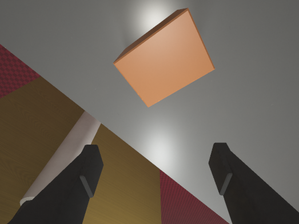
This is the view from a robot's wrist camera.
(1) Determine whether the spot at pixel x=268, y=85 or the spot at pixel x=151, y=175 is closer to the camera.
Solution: spot at pixel x=268, y=85
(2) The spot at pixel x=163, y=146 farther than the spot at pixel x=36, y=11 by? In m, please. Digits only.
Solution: 0.112
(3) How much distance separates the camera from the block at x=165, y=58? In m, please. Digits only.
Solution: 0.137
